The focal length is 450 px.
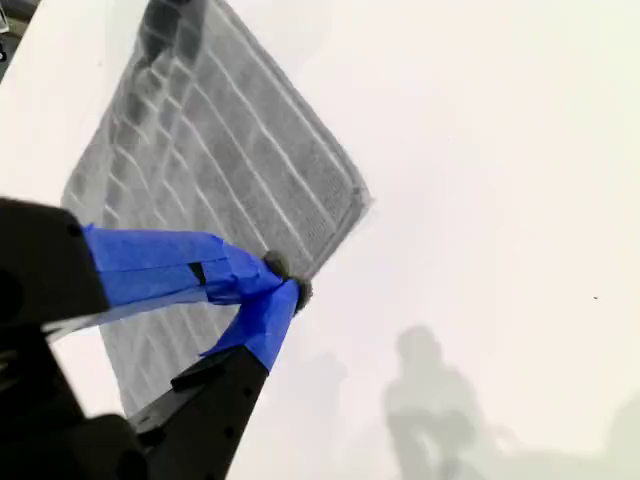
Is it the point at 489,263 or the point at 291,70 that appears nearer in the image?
the point at 489,263

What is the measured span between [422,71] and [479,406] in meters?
0.159

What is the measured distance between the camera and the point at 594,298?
6.84 inches

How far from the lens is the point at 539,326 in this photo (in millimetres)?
182

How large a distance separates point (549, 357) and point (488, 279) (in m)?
0.038

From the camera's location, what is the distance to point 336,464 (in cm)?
23.2

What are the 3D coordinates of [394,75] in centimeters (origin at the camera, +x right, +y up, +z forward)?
(3.7, 8.5, 23.6)

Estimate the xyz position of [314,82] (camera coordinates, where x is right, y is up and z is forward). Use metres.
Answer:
(-0.005, 0.093, 0.268)

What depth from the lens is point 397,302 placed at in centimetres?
22.1

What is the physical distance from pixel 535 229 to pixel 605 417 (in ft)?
0.246

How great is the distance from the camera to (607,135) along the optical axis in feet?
0.578

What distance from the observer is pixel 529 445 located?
181 mm

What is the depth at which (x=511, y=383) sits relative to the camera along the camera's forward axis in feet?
0.611

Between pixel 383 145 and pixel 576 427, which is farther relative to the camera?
pixel 383 145

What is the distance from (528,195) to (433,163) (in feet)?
0.153

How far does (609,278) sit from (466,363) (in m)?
0.066

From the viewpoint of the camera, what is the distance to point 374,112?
24.1cm

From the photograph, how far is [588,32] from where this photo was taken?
0.601ft

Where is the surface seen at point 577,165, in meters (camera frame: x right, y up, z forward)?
(0.101, 0.030, 0.182)

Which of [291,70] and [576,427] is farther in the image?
[291,70]

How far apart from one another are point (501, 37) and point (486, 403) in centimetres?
16.1
